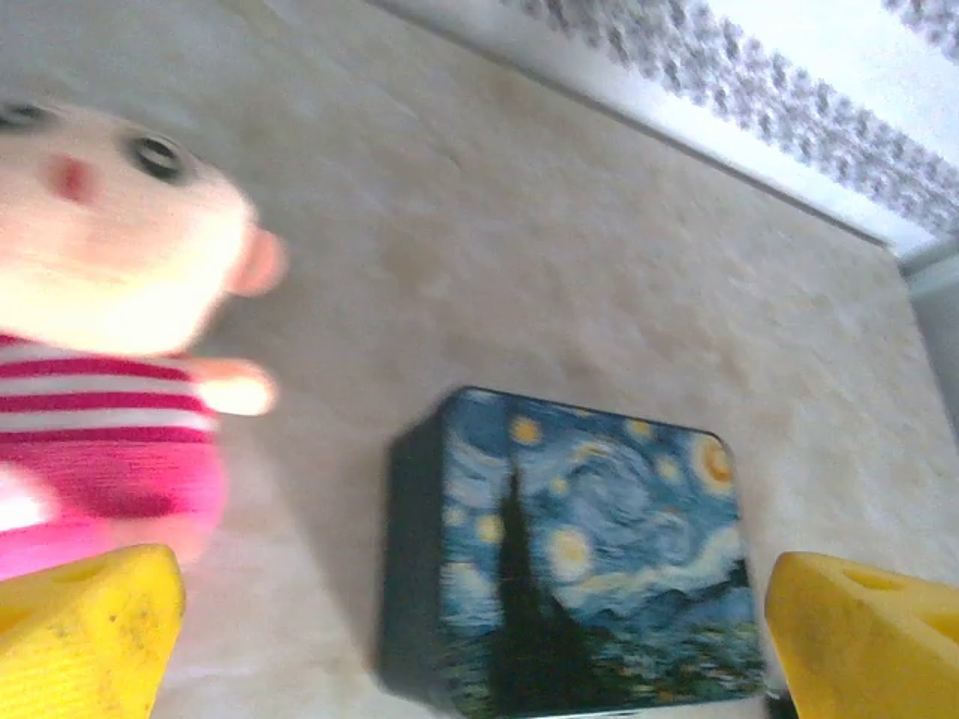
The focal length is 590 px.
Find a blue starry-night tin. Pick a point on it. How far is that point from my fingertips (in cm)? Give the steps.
Where the fingertips would meet: at (474, 579), depth ~ 9.4 cm
Blue starry-night tin: at (585, 569), depth ~ 25.1 cm
Forward = object depth - fingertip depth = 25.1 - 9.4 = 15.7 cm
Right of the fingertips ~ 4.9 cm
Down from the fingertips ~ 5.4 cm
Straight-line distance = sqrt(forward**2 + right**2 + down**2) = sqrt(15.7**2 + 4.9**2 + 5.4**2) = 17.3 cm
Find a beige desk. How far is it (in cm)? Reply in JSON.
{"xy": [495, 255], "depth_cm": 39.3}
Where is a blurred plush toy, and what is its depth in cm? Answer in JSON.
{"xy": [105, 300], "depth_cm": 19.6}
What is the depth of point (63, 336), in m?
0.193
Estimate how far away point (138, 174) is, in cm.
20.6
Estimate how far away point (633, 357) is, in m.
0.422
